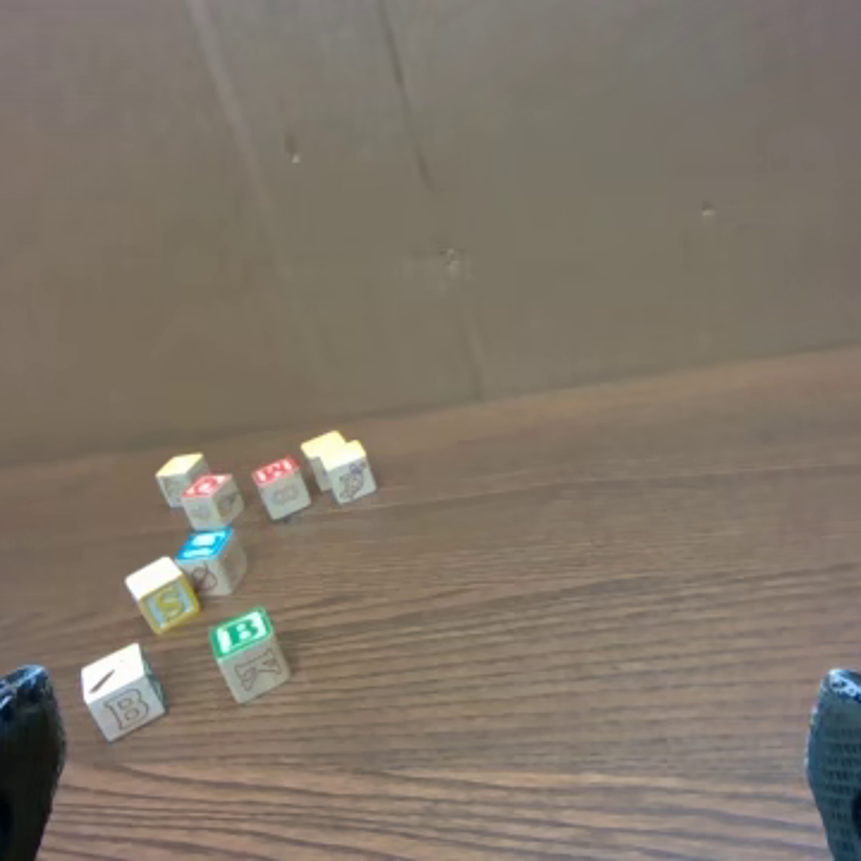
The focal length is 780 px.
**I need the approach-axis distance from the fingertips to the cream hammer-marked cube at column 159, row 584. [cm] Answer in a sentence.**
The axial distance from the jaws to the cream hammer-marked cube at column 159, row 584 is 30.7 centimetres.

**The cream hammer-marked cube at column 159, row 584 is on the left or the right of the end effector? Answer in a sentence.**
The side of the gripper that the cream hammer-marked cube at column 159, row 584 is on is the left.

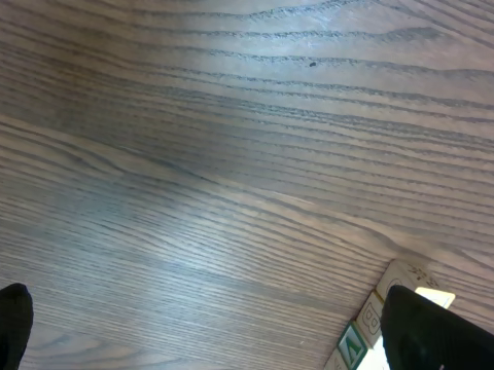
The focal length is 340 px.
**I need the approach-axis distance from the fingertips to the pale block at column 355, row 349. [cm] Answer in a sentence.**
The axial distance from the jaws to the pale block at column 355, row 349 is 10.0 centimetres.

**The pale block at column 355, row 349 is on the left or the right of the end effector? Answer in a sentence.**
The side of the gripper that the pale block at column 355, row 349 is on is the right.

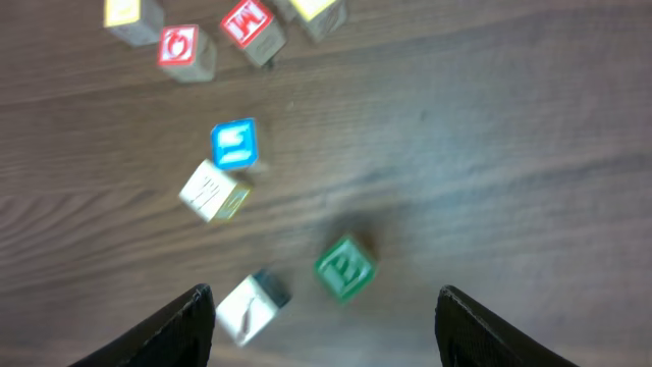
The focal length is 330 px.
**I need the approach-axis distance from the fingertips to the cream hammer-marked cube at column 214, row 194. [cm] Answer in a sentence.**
The axial distance from the jaws to the cream hammer-marked cube at column 214, row 194 is 12.6 centimetres.

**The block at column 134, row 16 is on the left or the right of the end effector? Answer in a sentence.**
The side of the gripper that the block at column 134, row 16 is on is the left.

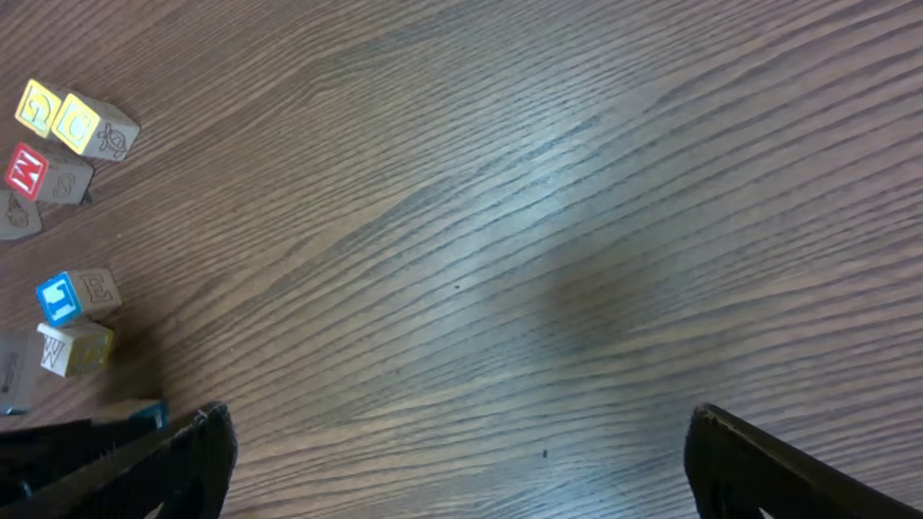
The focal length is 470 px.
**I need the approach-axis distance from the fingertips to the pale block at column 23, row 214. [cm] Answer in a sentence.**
The axial distance from the jaws to the pale block at column 23, row 214 is 24.5 centimetres.

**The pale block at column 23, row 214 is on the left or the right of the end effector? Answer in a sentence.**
The side of the gripper that the pale block at column 23, row 214 is on is the left.

